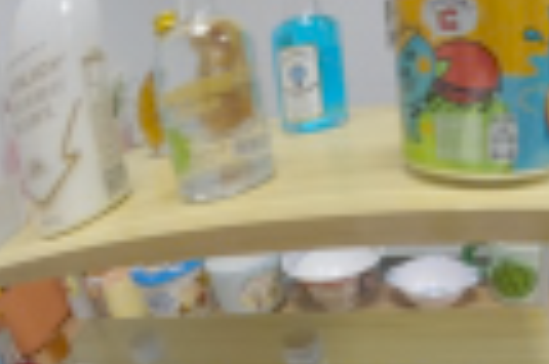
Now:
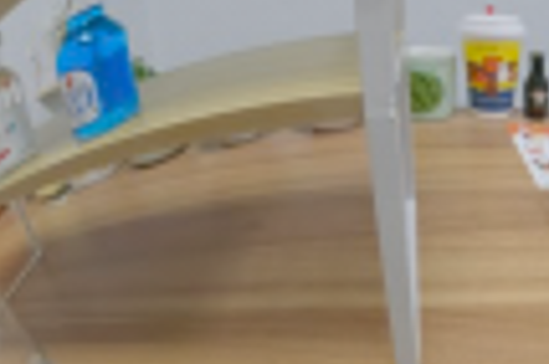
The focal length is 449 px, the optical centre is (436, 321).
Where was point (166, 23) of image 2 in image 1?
hidden
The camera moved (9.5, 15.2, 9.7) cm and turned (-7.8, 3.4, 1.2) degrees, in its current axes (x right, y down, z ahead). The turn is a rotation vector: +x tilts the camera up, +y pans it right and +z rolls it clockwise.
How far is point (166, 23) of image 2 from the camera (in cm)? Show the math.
Same point in image 1: hidden, so can't triangulate
Depth by eye ≈ 141.0 cm
